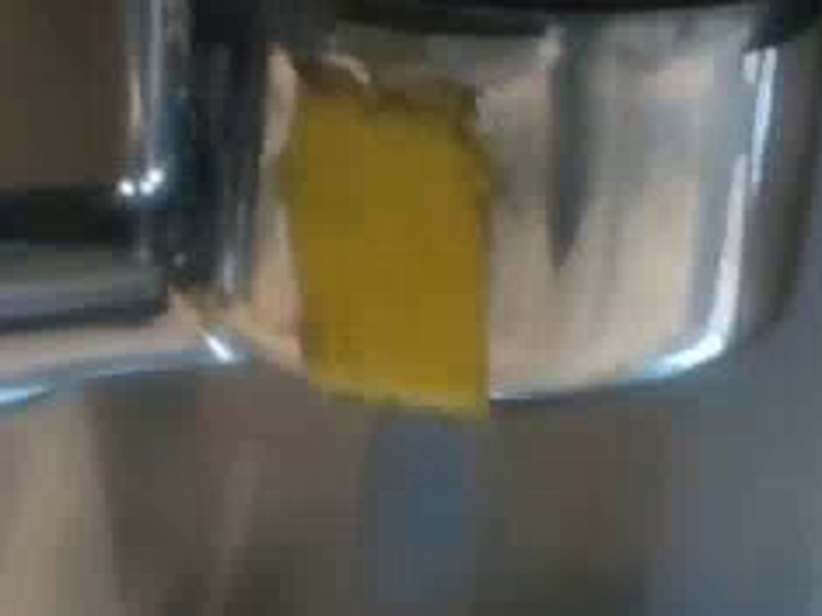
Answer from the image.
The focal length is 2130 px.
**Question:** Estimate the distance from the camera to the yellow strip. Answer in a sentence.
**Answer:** In this image, the depth of the yellow strip is roughly 16.4 centimetres.

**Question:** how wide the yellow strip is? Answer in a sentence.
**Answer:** From the image, the width of the yellow strip is estimated at 1.6 centimetres.

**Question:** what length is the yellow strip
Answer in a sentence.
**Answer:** The estimated length of the yellow strip is 2.5 centimetres.

